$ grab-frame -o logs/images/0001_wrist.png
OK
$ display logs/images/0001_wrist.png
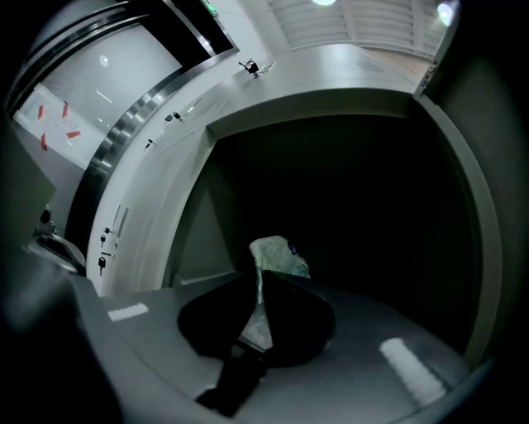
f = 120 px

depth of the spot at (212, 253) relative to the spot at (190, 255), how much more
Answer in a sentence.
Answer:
My estimate is 4.1 centimetres.
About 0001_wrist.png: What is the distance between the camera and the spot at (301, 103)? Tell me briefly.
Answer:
Maybe 9.8 centimetres.
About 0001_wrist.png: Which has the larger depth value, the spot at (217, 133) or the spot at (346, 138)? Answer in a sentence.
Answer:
The spot at (217, 133) is deeper.
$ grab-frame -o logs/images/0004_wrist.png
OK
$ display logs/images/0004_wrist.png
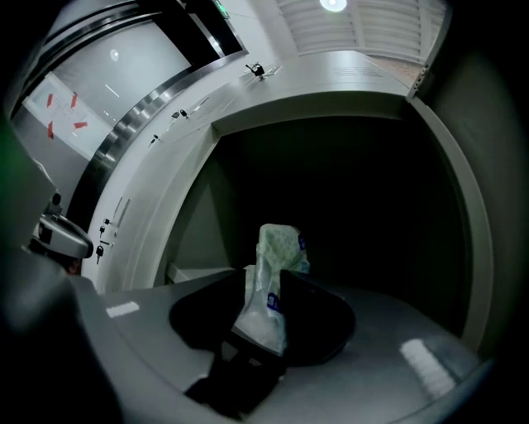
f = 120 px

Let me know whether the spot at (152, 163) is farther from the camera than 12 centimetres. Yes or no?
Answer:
yes
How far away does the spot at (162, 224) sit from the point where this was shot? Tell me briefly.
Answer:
Looks like 12.0 centimetres.
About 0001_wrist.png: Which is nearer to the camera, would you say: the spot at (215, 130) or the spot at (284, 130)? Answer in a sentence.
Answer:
The spot at (284, 130) sits closer.
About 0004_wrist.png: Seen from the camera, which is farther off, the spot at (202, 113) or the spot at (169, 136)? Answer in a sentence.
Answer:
The spot at (169, 136) is more distant.
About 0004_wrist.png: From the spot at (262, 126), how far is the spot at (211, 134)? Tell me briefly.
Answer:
Close to 7.9 centimetres.
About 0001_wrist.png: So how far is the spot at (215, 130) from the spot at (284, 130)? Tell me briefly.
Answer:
Around 9.9 centimetres, point to point.
